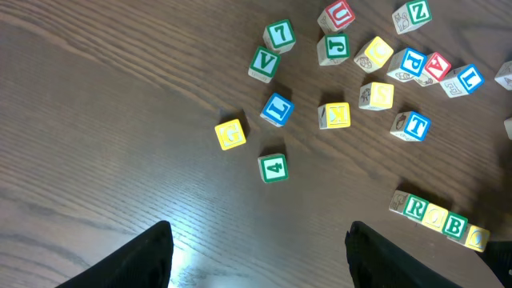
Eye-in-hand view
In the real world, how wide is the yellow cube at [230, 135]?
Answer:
My estimate is 30 mm.
